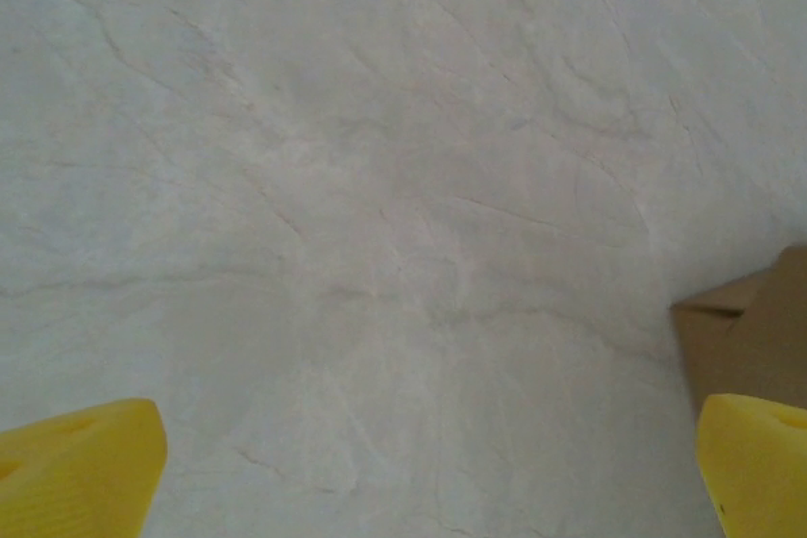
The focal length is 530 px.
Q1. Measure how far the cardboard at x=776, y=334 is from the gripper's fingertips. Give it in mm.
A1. 222 mm

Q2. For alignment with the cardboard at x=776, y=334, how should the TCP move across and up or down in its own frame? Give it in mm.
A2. 162 mm to the right / 80 mm down

